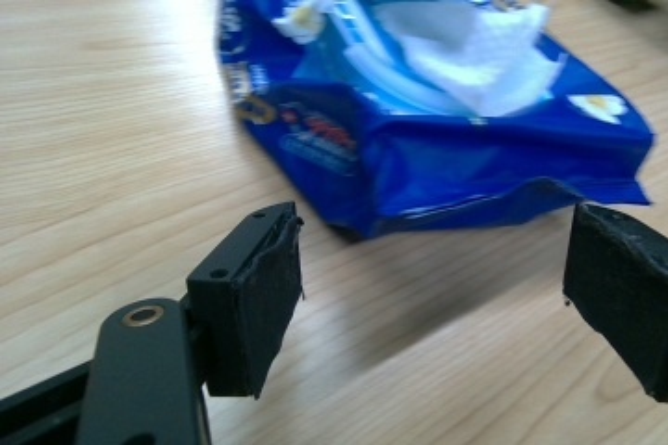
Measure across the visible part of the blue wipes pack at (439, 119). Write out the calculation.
Real size ~ 15.0 cm
Opposite edges: (238, 119), (644, 119)
Size in pixels = 644 - 238 = 406 px
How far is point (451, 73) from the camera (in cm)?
13.6
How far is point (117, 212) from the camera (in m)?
0.132
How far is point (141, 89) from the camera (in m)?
0.167
